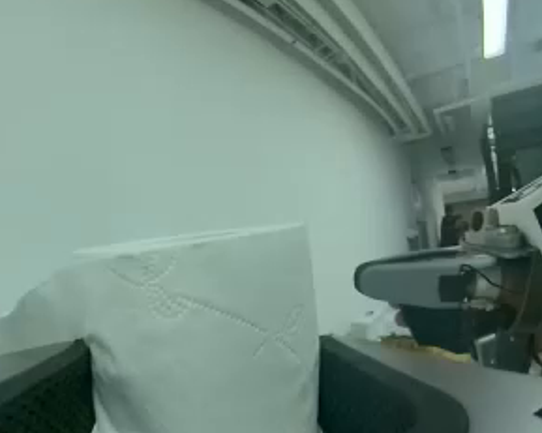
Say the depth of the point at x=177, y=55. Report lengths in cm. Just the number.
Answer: 108.8
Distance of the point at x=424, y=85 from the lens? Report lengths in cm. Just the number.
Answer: 295.5
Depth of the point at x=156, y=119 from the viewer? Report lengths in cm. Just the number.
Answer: 96.6
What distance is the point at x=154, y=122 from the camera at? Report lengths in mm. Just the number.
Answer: 959
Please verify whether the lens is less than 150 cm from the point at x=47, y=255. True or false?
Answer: true
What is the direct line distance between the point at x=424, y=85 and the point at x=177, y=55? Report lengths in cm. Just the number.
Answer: 294.1
